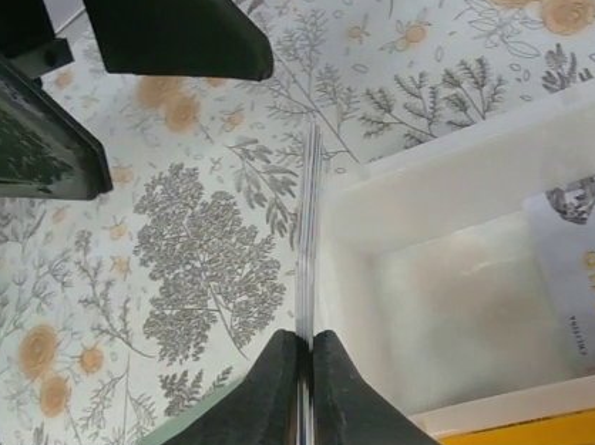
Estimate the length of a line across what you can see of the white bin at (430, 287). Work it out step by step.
Real span ~ 11.8 cm
Edges: (478, 123), (588, 408)
Apparent span = sqrt((588 - 478)**2 + (408 - 123)**2) = 305 px
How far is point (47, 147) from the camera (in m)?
0.14
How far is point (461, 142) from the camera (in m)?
0.25
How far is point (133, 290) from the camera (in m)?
0.42
